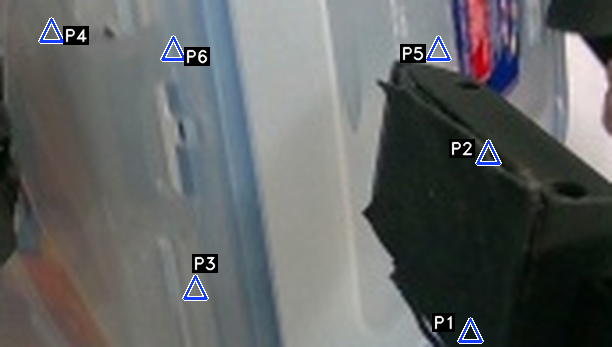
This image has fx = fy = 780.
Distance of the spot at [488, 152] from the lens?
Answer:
82 millimeters
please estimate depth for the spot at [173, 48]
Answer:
80 millimeters
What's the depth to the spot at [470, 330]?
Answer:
89 millimeters
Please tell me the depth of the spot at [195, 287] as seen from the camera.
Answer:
91 millimeters
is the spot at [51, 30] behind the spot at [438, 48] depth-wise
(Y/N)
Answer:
N
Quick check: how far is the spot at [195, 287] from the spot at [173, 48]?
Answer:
29 millimeters
